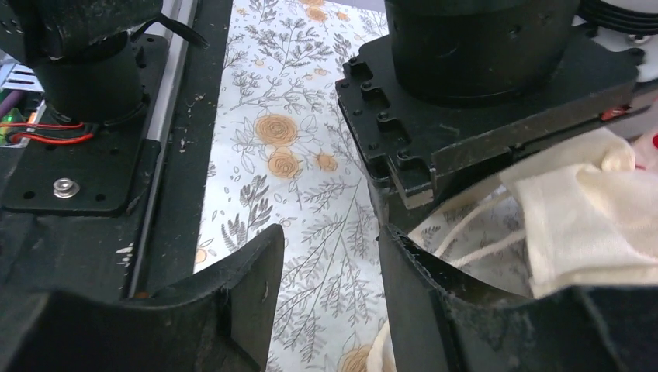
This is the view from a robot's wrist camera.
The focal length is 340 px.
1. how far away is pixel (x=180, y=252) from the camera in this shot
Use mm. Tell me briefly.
Pixel (x=180, y=252) lies at roughly 244 millimetres from the camera.
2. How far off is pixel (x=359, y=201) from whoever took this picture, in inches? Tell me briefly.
The camera is separated from pixel (x=359, y=201) by 11.4 inches.
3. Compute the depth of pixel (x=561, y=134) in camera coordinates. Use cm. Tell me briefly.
The camera is separated from pixel (x=561, y=134) by 11.5 centimetres.
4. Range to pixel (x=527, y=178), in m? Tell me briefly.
The distance between the lens and pixel (x=527, y=178) is 0.186 metres.
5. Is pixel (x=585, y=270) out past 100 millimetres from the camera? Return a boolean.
true
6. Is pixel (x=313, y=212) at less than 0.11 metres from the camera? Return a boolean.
false
